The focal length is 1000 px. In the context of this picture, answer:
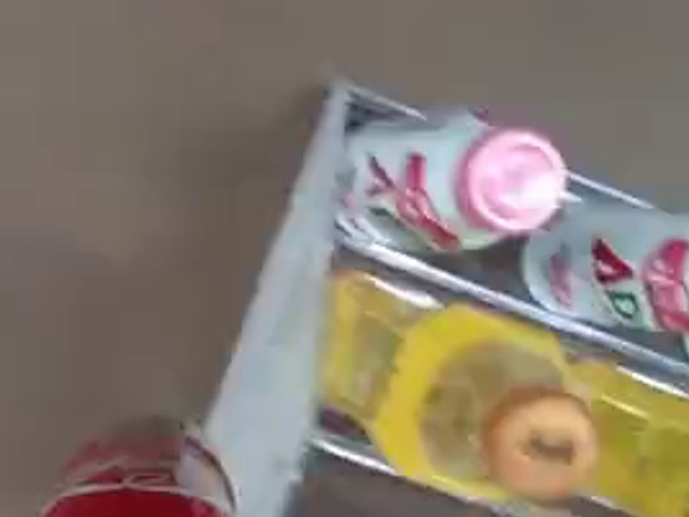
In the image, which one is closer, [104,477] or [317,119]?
[104,477]

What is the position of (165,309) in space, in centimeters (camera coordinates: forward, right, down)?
(57.0, -10.2, 2.9)

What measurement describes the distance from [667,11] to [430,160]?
25.8 centimetres

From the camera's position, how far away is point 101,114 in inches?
21.92

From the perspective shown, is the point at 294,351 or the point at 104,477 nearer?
the point at 104,477

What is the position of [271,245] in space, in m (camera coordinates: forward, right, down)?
(0.581, -0.043, -0.007)

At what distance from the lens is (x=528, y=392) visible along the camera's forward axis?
0.29 metres

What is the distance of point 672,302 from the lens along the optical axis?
0.47m

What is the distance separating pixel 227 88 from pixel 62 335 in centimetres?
16.7

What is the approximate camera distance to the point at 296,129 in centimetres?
58.2

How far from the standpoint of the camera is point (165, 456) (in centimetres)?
21.0

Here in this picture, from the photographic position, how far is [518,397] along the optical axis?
0.959ft

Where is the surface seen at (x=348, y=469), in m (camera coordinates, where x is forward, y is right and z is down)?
(0.593, 0.003, 0.125)

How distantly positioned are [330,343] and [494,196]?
8.3cm

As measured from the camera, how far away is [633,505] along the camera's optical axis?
42.6 centimetres

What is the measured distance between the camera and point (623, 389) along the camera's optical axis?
477 millimetres

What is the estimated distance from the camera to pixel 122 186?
0.56 m

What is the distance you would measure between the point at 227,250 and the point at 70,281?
91 mm

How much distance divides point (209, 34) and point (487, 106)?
0.16 metres

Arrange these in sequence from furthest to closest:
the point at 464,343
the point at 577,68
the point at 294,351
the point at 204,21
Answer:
the point at 577,68 > the point at 204,21 > the point at 294,351 > the point at 464,343

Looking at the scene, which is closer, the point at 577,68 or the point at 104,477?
the point at 104,477

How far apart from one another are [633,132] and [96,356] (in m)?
0.33

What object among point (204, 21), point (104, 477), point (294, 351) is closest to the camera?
point (104, 477)
